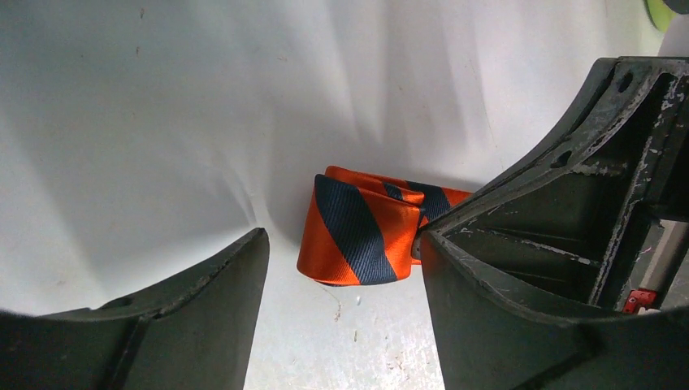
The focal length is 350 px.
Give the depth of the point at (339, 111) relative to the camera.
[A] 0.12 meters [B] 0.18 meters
B
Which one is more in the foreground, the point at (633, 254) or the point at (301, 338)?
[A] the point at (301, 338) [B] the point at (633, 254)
B
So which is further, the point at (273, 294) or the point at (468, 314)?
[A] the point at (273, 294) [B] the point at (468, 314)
A
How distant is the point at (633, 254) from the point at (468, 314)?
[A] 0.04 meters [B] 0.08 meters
B
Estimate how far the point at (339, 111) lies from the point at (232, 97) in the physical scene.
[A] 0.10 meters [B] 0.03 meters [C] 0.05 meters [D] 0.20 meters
C
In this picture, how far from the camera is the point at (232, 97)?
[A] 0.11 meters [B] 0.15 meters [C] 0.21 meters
B
